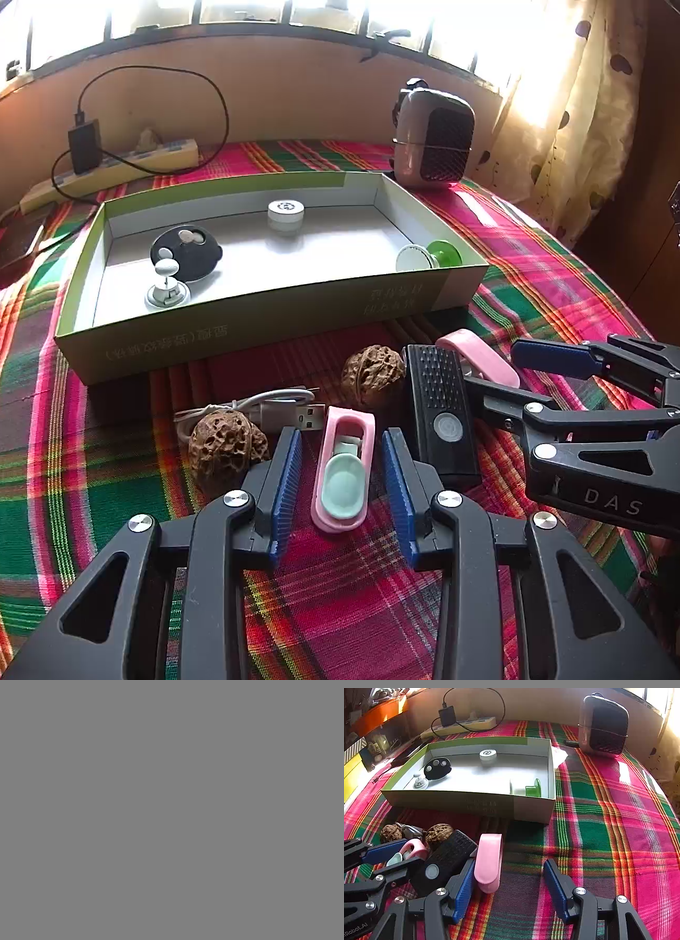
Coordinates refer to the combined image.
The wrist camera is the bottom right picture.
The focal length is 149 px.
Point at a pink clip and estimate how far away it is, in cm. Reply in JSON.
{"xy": [489, 863], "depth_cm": 10.5}
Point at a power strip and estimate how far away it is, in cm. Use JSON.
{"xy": [480, 724], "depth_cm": 34.9}
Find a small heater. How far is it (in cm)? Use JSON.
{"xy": [603, 728], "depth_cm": 19.6}
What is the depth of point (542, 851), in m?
0.133
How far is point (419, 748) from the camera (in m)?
0.313
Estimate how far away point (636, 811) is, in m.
0.159
